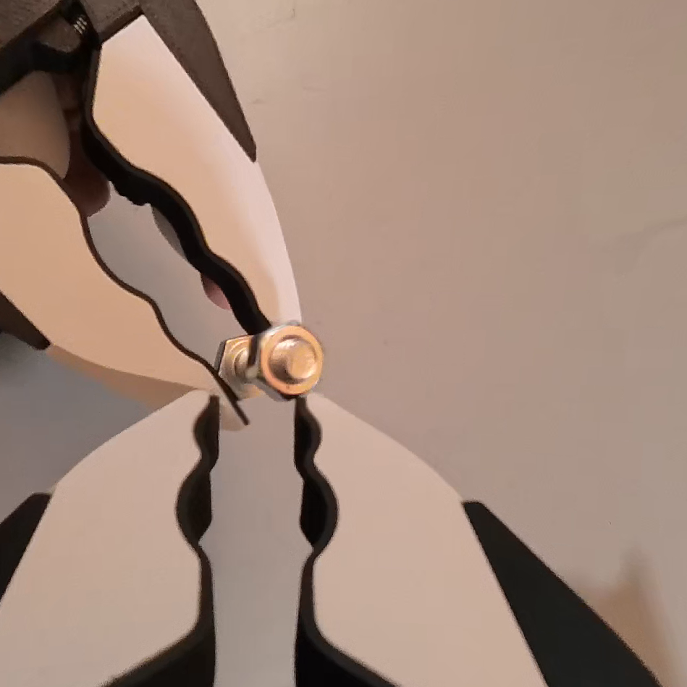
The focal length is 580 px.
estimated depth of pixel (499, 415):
0.290 m
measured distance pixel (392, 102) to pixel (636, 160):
0.131 m
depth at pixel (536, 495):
0.291 m
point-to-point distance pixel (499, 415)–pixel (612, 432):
0.063 m
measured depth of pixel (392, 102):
0.295 m
